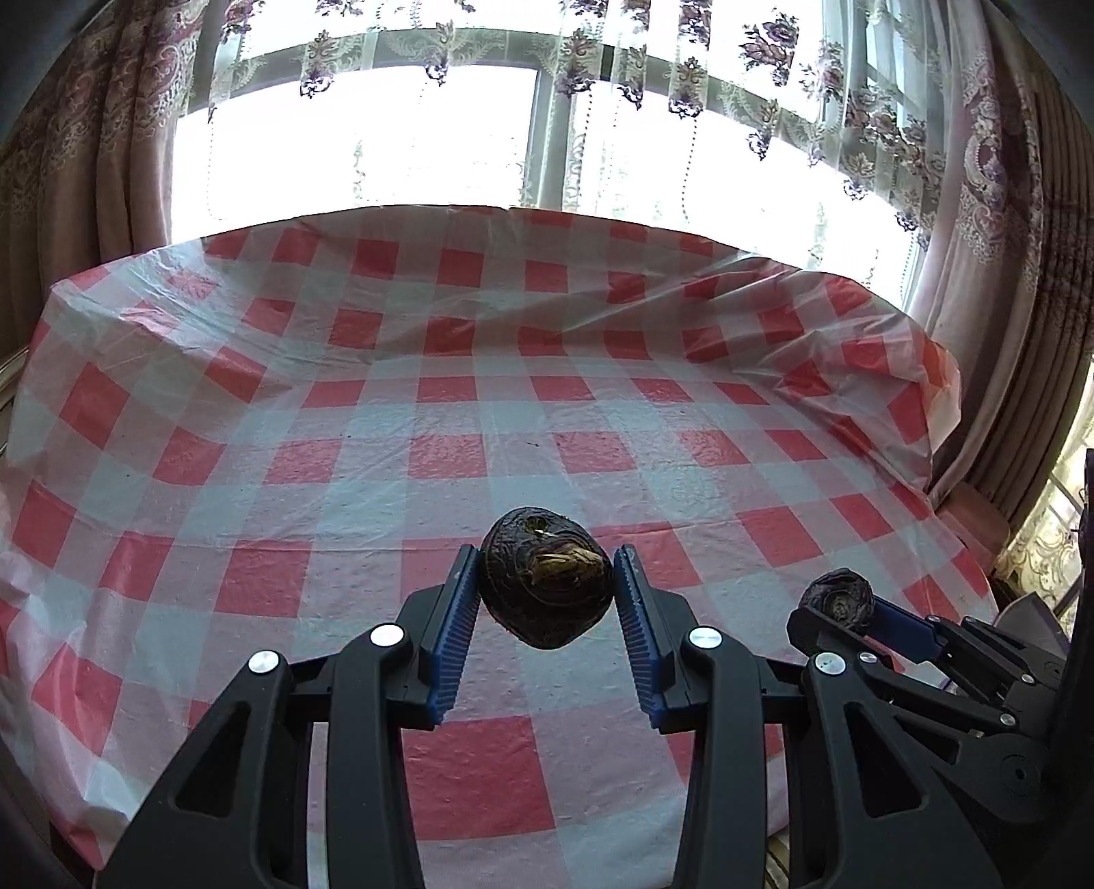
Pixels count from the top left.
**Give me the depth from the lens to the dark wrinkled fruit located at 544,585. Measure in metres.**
The depth is 0.104 m.

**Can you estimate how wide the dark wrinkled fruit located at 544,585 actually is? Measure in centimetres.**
That'd be about 4.0 cm.

